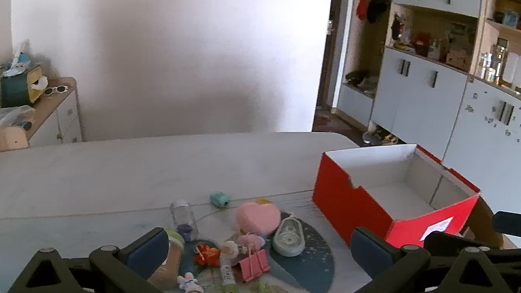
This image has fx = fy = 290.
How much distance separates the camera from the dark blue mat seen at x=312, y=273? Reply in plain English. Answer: Along the camera's viewing axis, the dark blue mat seen at x=312, y=273 is 16.1 in out.
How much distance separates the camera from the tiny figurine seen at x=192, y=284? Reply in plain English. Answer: Along the camera's viewing axis, the tiny figurine seen at x=192, y=284 is 13.7 in out.
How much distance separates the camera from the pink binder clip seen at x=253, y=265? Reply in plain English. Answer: Along the camera's viewing axis, the pink binder clip seen at x=253, y=265 is 15.4 in out.
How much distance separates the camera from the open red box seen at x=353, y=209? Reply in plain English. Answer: Along the camera's viewing axis, the open red box seen at x=353, y=209 is 17.0 in out.
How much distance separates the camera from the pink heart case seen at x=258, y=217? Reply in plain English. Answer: Along the camera's viewing axis, the pink heart case seen at x=258, y=217 is 17.9 in out.
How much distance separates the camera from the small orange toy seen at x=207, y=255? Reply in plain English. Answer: Along the camera's viewing axis, the small orange toy seen at x=207, y=255 is 15.8 in out.
